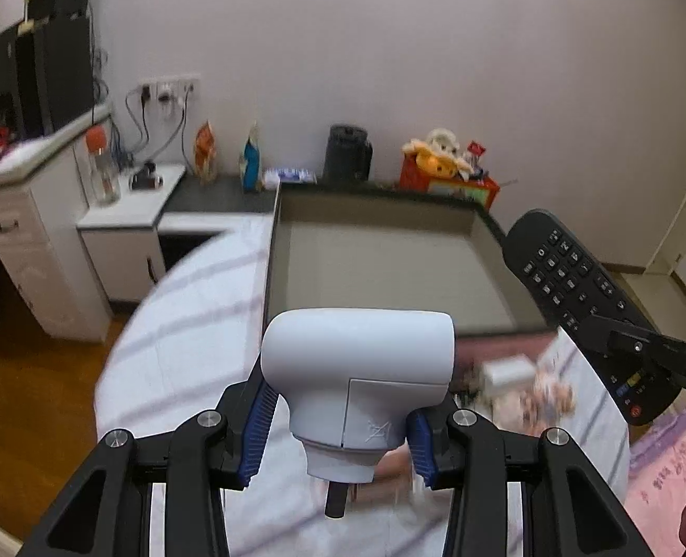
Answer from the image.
What's the depth to the spot at column 503, row 192?
[A] 6.381 m
[B] 1.360 m
[C] 2.946 m
[D] 13.821 m

B

What's the depth to the spot at column 191, row 145?
[A] 0.268 m
[B] 0.527 m
[C] 1.039 m
[D] 2.045 m

C

What's the depth to the spot at column 154, row 155?
[A] 0.495 m
[B] 1.031 m

B

